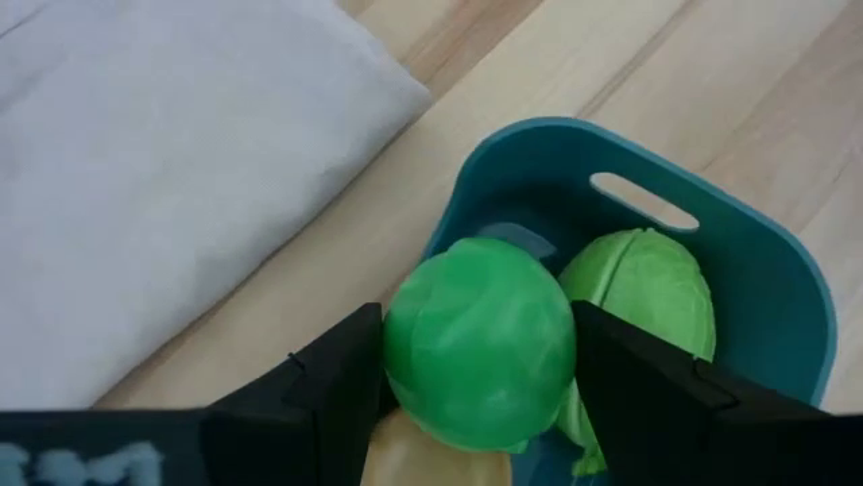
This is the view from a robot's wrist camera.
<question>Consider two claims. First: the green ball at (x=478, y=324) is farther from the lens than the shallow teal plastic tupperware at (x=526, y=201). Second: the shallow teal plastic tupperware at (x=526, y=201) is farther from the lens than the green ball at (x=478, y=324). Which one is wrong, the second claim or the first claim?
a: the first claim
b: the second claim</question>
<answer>a</answer>
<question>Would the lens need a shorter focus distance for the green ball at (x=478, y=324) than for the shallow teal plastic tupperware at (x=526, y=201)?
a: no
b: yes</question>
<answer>b</answer>
